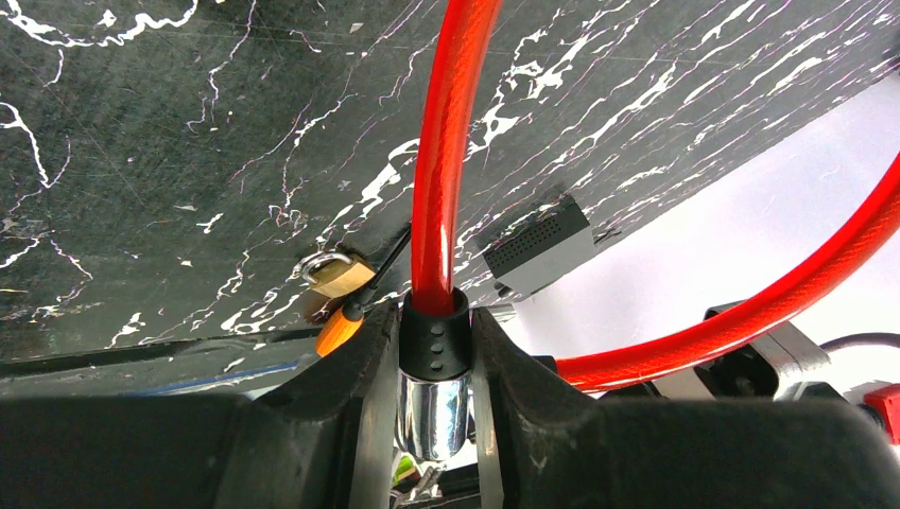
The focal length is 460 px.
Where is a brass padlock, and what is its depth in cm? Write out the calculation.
Position in the image: (339, 273)
Endpoints: (303, 275), (373, 275)
Apparent size = 373 - 303 = 70 px
Real size ≈ 4.7 cm
Distance from the camera = focal length * real size / apparent size = 460 * 4.7 / 70 = 30.9 cm
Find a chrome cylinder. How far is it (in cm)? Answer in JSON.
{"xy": [432, 402], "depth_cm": 13.9}
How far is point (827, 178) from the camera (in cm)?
57.6
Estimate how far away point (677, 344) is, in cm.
15.6
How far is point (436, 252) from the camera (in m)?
0.12
